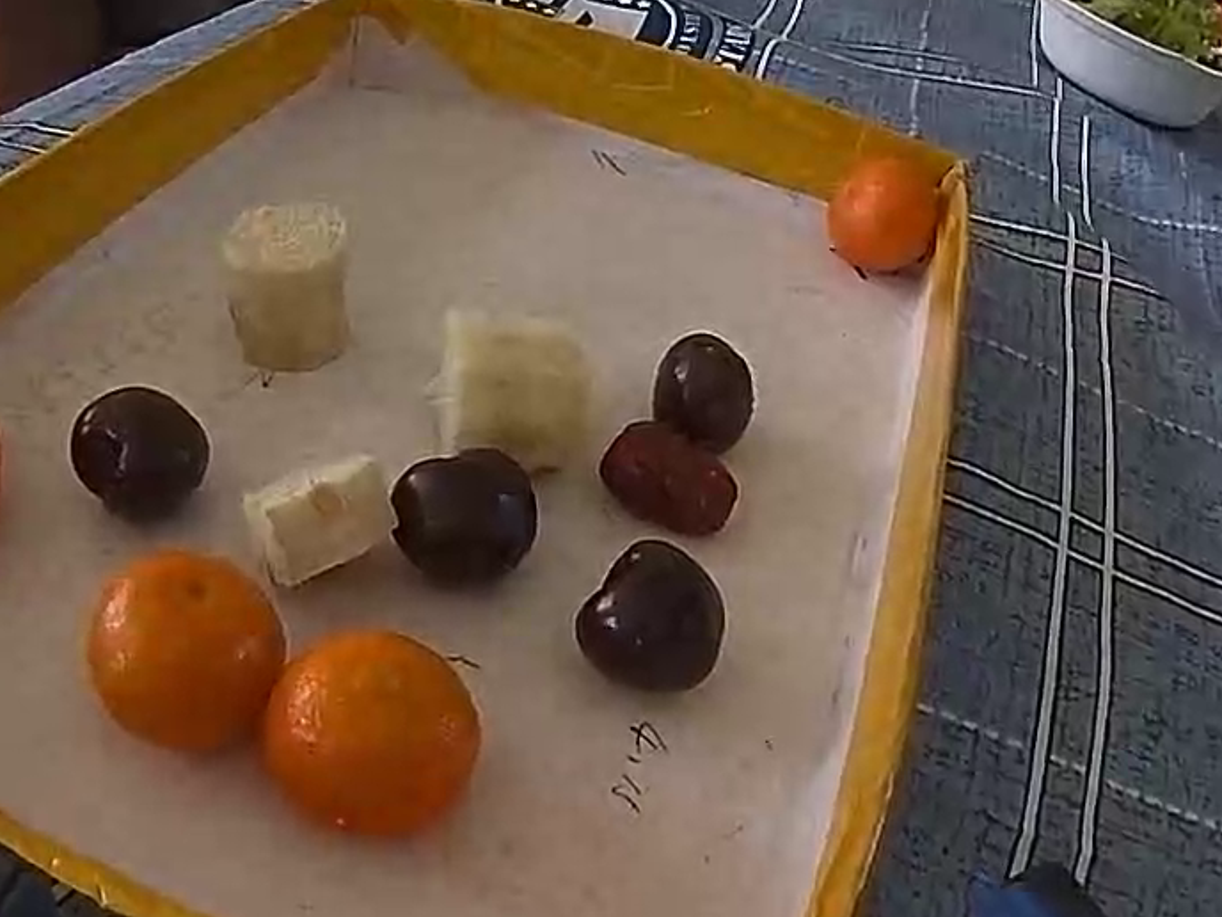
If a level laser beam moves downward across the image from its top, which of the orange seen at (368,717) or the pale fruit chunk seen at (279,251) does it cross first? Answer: the pale fruit chunk
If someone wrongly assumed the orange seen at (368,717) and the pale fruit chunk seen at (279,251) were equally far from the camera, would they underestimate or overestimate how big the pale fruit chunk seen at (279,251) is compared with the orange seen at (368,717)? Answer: underestimate
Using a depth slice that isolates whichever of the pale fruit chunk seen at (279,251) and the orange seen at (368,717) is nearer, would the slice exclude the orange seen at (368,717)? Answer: no
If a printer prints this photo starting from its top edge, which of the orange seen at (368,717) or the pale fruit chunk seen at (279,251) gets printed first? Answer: the pale fruit chunk
